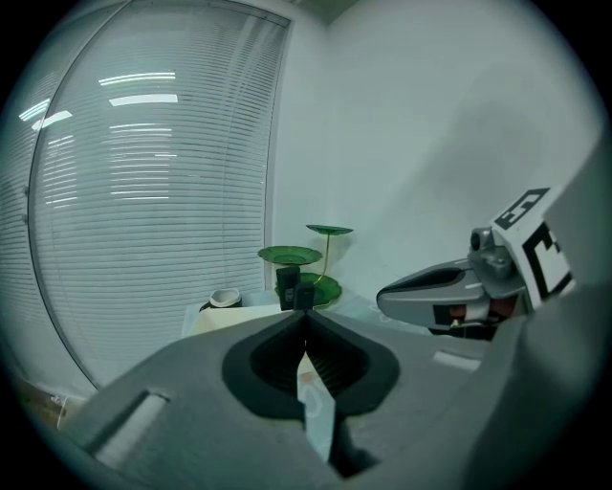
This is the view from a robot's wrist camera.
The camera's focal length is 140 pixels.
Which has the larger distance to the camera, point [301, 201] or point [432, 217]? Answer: Point [301, 201]
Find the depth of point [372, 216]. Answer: 0.494 m
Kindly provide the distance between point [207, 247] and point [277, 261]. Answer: 0.275 m
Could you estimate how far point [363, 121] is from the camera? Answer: 0.455 m
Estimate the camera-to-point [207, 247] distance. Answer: 0.453 m
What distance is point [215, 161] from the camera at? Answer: 0.414 m
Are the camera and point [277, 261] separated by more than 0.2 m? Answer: Yes
